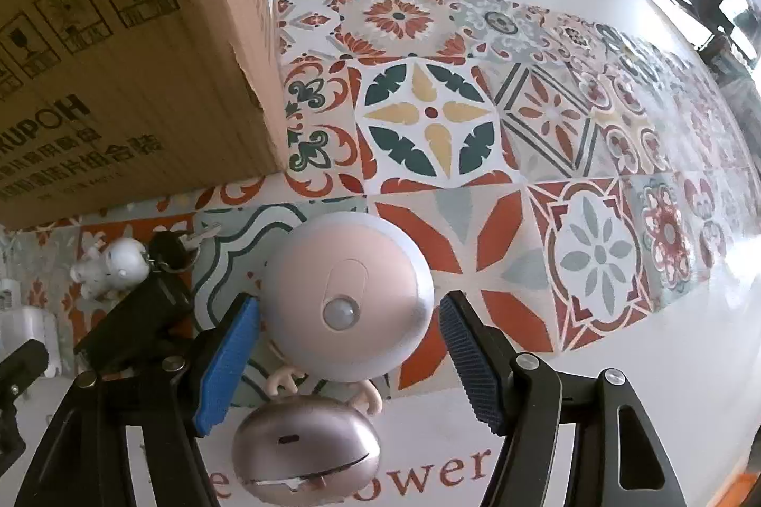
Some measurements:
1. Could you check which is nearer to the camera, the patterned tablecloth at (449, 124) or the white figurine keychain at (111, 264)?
the white figurine keychain
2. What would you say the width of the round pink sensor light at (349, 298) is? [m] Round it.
roughly 0.07 m
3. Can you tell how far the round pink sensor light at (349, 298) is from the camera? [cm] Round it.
roughly 11 cm
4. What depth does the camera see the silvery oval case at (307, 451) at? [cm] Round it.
roughly 10 cm
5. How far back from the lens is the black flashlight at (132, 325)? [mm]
roughly 114 mm
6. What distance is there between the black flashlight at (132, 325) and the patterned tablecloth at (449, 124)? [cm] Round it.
roughly 20 cm
